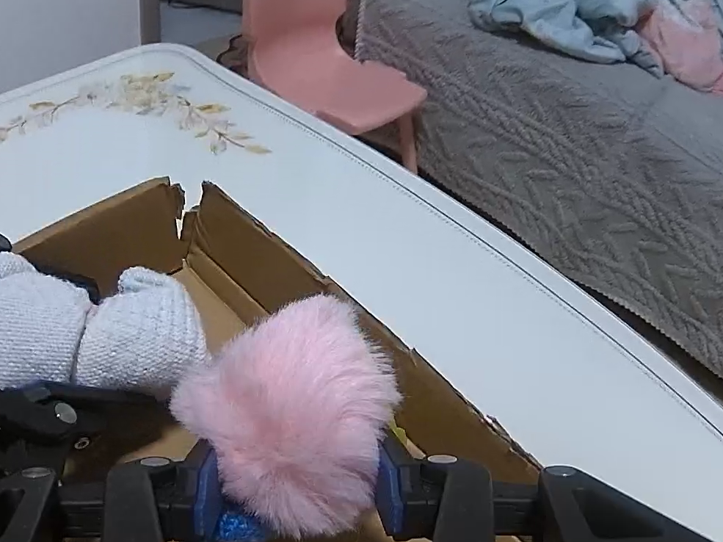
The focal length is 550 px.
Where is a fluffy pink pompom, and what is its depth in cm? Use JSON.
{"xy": [293, 405], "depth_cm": 12.6}
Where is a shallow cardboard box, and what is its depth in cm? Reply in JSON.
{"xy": [233, 266], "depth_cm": 24.2}
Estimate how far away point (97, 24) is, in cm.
116.8
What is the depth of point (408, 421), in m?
0.18
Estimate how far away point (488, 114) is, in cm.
90.5
